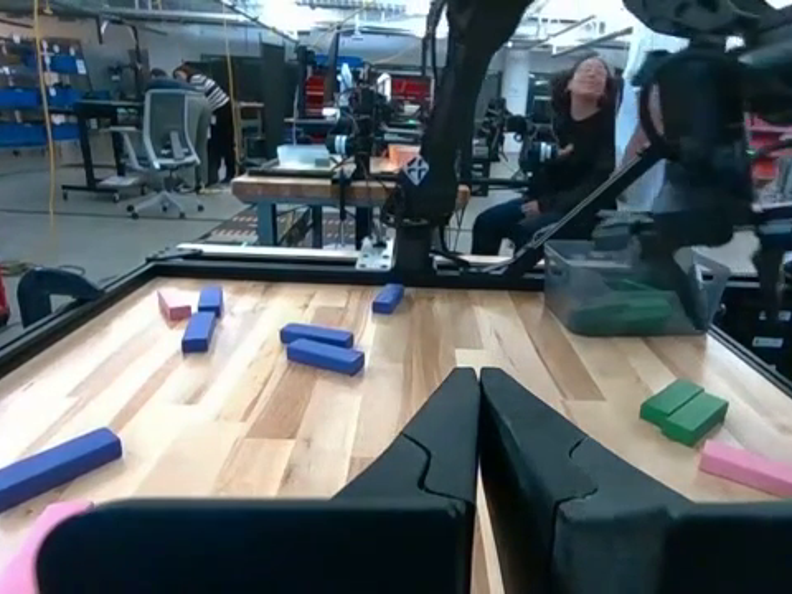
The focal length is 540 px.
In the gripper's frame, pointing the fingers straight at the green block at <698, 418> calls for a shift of 8.2 inches right and 7.3 inches down.
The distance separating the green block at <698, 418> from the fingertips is 15.7 inches.
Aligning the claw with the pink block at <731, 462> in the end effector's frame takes 8.1 inches right and 7.3 inches down.
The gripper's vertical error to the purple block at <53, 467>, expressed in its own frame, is 6.4 inches down.
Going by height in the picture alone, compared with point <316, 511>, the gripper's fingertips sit higher.
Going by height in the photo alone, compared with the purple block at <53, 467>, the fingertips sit higher.
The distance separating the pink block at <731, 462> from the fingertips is 14.1 inches.
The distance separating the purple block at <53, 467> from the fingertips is 14.0 inches.
